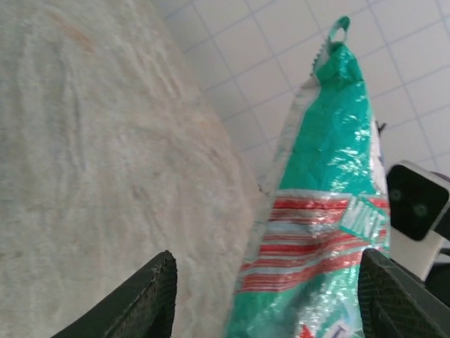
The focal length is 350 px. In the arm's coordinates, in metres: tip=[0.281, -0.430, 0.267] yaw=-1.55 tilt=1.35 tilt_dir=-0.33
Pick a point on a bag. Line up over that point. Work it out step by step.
Bag: at (296, 310)
Going straight down, the gripper lands at: (267, 268)
Error right in the image ≈ 0.010 m
Error up in the image ≈ -0.009 m
Image right, in the arm's axes = (cos(yaw), sin(yaw)) = (cos(-1.55), sin(-1.55)) = (0.021, -1.000)
Image up, in the arm's axes = (-sin(yaw), cos(yaw)) = (1.000, 0.021)
Move = error right × image right + error up × image up = 0.010 × (0.021, -1.000) + (-0.009) × (1.000, 0.021) = (-0.009, -0.010) m
New position = tip + move = (0.281, -0.430) + (-0.009, -0.010) = (0.272, -0.440) m
Length of the move = √((-0.009)² + (-0.010)²) = 0.013 m
Lined up already (within 0.02 m)? 0.013 < 0.02, so yes
